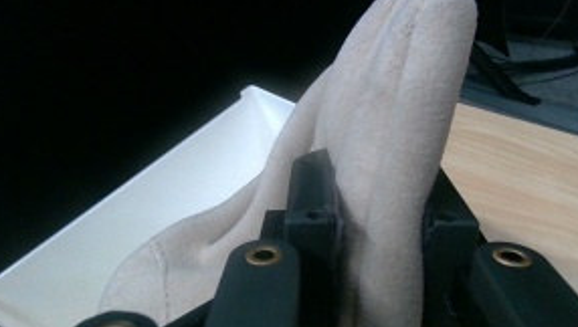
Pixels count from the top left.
Query: Please tell me the depth of the spot at (77,162) as seen from the camera. In inches, please. Tell me briefly.
Result: About 30.7 inches from the camera.
Query: Locate the open white rectangular box and estimate the distance from the camera (inches).
Result: (112,231), 15.3 inches
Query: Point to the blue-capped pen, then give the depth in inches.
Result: There isn't a blue-capped pen in this view.
